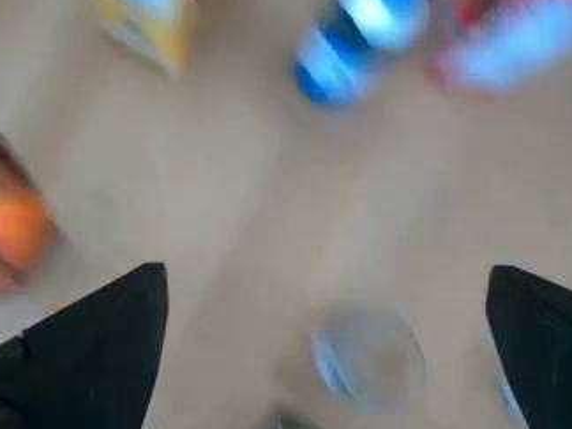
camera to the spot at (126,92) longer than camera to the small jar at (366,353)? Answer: Yep
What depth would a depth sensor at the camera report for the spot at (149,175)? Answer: About 28.9 cm.
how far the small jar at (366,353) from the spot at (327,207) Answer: The distance is about 9.1 cm.
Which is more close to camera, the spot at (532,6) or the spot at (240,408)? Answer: The spot at (532,6) is nearer.
